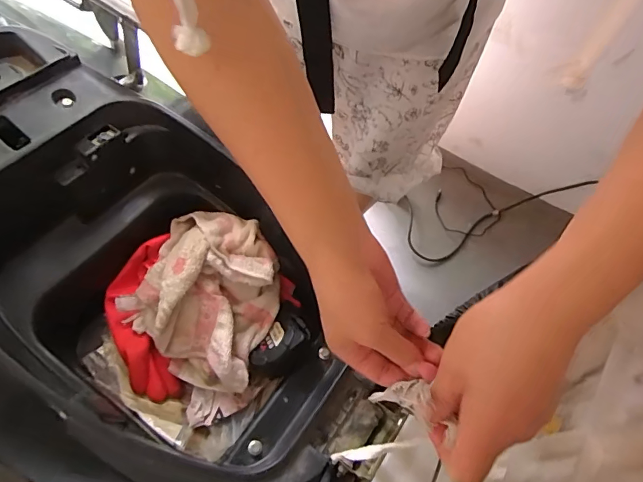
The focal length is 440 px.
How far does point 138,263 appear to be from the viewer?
1.892ft

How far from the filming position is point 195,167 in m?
0.563

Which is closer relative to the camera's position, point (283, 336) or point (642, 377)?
point (642, 377)

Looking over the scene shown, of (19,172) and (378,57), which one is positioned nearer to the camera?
(19,172)

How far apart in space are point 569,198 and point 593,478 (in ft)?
2.914

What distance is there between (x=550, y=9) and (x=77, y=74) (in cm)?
69.4

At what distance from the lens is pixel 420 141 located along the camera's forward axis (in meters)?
0.635

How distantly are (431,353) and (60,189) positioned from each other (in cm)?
43.4

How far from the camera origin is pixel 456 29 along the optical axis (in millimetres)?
458

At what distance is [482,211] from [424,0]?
0.822m

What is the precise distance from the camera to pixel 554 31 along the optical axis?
712 mm

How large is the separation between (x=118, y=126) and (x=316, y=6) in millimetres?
271

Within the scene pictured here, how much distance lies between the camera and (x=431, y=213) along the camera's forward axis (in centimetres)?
112.6

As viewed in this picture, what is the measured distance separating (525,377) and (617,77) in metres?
0.694

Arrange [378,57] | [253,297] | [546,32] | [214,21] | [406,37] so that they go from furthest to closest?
[546,32] > [253,297] > [378,57] > [406,37] > [214,21]

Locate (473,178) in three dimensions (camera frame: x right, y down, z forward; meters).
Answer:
(0.397, -0.165, 1.143)

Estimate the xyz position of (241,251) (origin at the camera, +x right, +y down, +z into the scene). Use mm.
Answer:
(-102, 13, 554)

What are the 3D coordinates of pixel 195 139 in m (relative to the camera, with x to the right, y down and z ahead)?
(-0.159, -0.128, 0.550)

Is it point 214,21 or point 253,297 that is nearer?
point 214,21

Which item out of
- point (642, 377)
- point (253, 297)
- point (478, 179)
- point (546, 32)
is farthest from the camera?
point (478, 179)

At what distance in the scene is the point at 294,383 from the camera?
1.775ft

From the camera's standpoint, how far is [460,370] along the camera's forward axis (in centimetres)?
24.3

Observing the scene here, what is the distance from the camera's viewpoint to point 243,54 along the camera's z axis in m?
0.265
